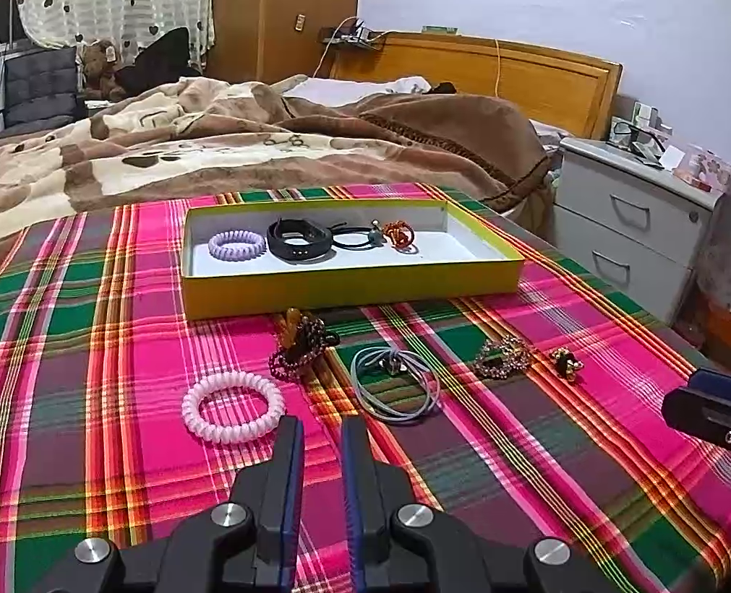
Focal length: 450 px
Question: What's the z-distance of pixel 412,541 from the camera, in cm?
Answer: 7.3 cm.

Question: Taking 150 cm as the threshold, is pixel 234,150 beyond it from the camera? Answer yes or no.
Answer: No.

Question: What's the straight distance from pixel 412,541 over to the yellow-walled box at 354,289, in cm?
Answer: 25.9 cm.

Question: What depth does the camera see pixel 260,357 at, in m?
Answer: 0.272 m.

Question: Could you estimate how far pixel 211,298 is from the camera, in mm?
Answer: 292 mm.

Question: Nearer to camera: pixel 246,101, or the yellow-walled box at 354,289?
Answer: The yellow-walled box at 354,289.

